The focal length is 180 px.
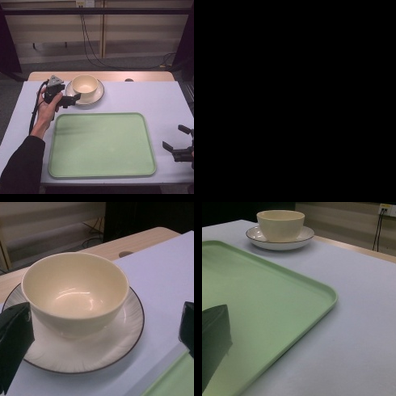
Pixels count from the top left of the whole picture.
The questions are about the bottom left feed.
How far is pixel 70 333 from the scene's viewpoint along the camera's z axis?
181mm

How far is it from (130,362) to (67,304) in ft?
0.386

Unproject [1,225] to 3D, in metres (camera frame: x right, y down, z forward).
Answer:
(-0.658, -0.508, 1.164)

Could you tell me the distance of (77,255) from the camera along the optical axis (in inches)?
9.43

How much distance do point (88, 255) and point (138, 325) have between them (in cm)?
11.4

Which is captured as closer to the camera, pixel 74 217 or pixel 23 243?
pixel 74 217

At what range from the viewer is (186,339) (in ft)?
0.297

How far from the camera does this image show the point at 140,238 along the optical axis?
50.6 centimetres

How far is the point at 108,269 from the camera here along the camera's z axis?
0.761 ft

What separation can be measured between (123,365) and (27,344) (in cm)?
15.0

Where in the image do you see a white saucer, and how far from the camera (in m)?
(119,338), 0.222 m

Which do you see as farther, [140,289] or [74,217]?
[74,217]

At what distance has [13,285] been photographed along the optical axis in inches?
12.80

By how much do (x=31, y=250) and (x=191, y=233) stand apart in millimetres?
1472

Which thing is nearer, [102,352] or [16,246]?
[102,352]

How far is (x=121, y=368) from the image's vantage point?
20.5 centimetres

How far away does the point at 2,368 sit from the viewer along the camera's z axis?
62 mm

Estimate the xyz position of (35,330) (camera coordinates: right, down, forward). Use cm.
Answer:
(-8.0, 4.1, 22.2)
